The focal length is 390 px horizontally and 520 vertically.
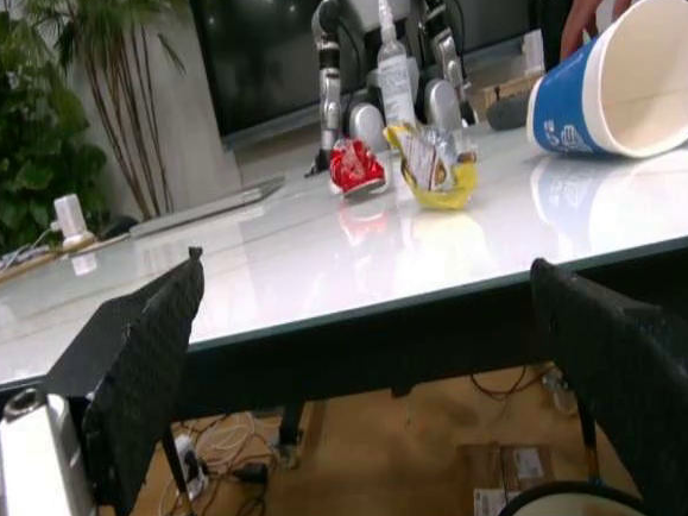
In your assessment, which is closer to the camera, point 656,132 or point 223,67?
point 656,132

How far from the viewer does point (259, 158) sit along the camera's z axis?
2.56 metres

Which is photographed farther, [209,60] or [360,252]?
[209,60]

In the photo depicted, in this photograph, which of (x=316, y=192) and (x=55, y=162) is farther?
(x=55, y=162)

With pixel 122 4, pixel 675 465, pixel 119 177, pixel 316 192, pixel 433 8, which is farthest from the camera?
pixel 119 177

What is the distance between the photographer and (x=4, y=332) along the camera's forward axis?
38.6 centimetres

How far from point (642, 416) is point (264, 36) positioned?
2485 millimetres

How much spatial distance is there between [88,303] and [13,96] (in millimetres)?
2693

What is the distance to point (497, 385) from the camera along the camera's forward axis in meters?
1.45

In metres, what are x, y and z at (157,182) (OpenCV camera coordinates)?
(-1.313, -0.397, 2.645)

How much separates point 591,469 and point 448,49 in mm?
912

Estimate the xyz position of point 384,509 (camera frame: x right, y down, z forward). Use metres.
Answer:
(0.119, 0.560, 1.136)

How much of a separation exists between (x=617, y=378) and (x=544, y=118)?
0.31 meters

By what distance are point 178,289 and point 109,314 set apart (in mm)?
19

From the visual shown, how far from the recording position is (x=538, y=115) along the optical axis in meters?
0.36

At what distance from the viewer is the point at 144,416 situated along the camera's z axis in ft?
0.27

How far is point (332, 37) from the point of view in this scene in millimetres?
1024

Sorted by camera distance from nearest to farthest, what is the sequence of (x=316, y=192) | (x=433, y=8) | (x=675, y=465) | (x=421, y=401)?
1. (x=675, y=465)
2. (x=316, y=192)
3. (x=433, y=8)
4. (x=421, y=401)

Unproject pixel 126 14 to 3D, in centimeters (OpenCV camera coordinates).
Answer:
(-126.5, -106.0, 217.4)

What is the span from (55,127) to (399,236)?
2.83 metres

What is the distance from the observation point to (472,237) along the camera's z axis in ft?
0.82

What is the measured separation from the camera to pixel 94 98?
97.94 inches

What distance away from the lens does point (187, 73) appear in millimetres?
2498
